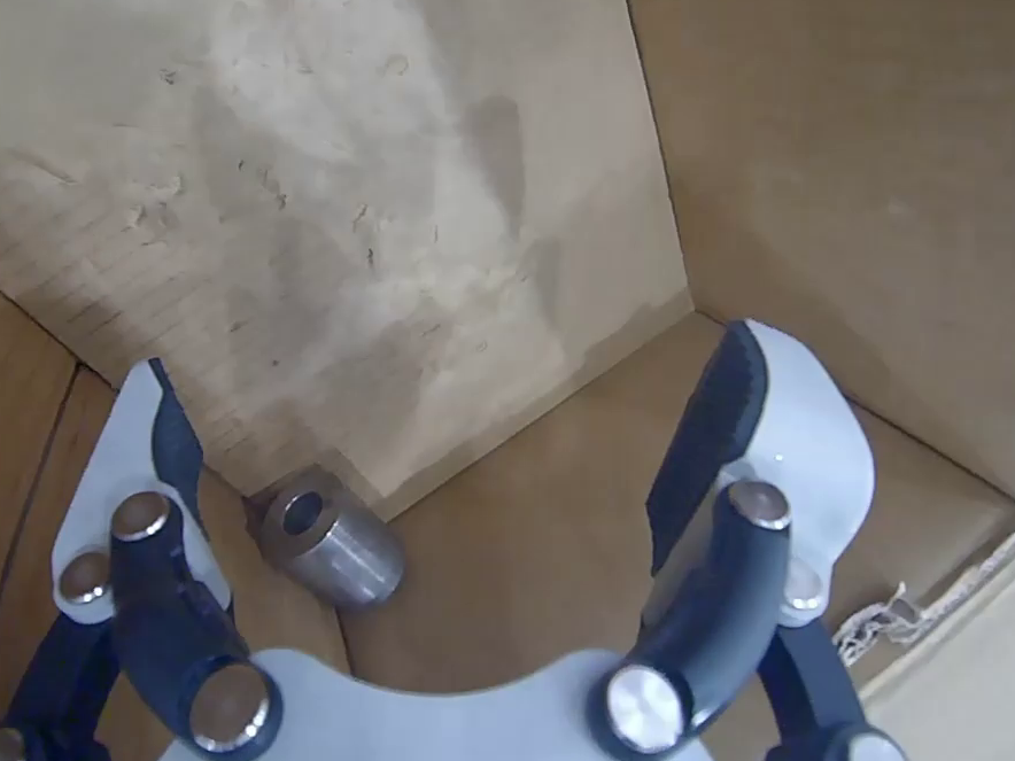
Compute the depth of the small metal cylinder in camera coordinates.

21.8 cm

real length of the small metal cylinder?

6.6 cm

